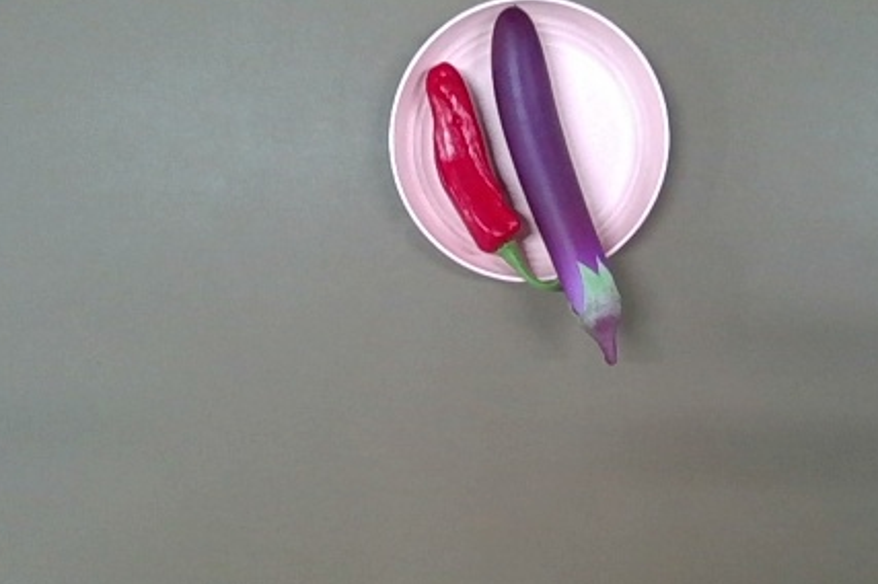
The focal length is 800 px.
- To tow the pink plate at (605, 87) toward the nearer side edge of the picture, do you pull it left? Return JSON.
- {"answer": "no"}
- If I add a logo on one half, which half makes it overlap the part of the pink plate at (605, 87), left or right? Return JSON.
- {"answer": "right"}
